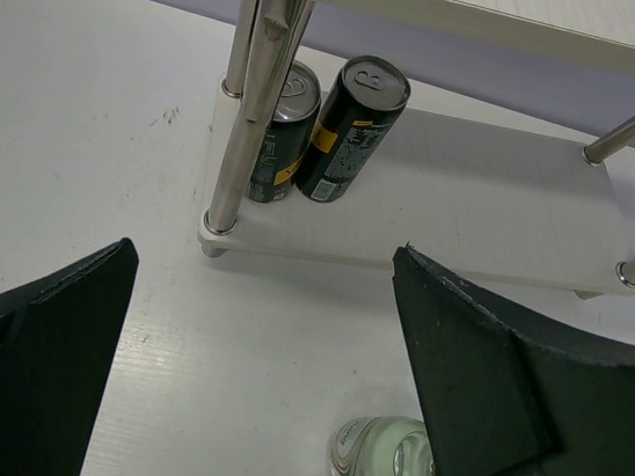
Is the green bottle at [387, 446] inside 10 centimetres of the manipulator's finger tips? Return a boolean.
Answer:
false
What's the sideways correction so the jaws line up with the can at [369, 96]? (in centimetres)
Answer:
6.8 centimetres to the right to line up with the can at [369, 96].
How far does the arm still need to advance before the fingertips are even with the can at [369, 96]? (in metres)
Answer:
0.190 metres ahead.
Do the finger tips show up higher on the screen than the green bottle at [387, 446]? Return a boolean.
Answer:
True.
